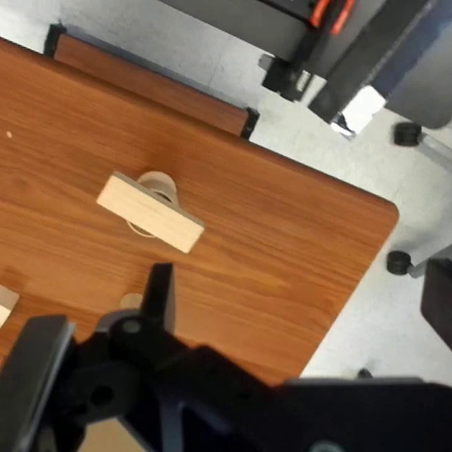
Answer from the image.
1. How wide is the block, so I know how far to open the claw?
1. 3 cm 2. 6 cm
1
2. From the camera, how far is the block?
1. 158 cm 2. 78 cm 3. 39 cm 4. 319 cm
3
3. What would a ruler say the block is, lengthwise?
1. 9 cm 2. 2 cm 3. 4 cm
1
